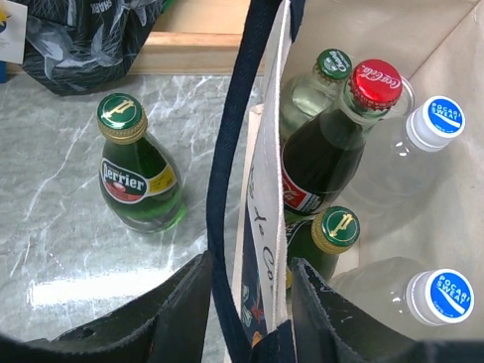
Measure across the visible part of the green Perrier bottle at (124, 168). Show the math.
Physical size ≈ 5.4 cm
Opposite edges: (100, 181), (163, 149)
Size in the image = √((163 − 100)² + (181 − 149)²) = 71 px
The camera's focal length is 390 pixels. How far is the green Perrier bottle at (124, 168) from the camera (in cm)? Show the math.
Distance = focal length × physical size ÷ size in the image = 390 × 5.4 ÷ 71 = 29.7 cm
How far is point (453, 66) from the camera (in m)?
0.296
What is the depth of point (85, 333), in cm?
7.5
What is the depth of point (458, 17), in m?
0.280
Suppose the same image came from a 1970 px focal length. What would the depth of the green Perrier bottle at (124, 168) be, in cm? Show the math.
Distance = focal length × physical size ÷ size in the image = 1970 × 5.4 ÷ 71 = 149.8 cm
